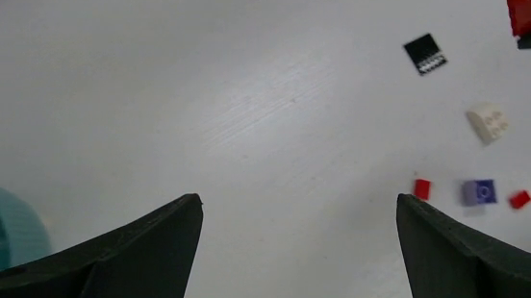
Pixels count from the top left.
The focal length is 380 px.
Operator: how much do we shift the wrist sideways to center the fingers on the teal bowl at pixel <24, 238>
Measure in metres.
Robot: left by 0.218
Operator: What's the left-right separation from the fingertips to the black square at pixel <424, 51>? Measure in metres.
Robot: right by 0.161
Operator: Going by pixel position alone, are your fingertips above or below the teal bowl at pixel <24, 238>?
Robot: above
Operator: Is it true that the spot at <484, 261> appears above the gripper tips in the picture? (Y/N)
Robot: N
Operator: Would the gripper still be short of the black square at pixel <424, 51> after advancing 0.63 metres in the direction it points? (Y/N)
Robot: N
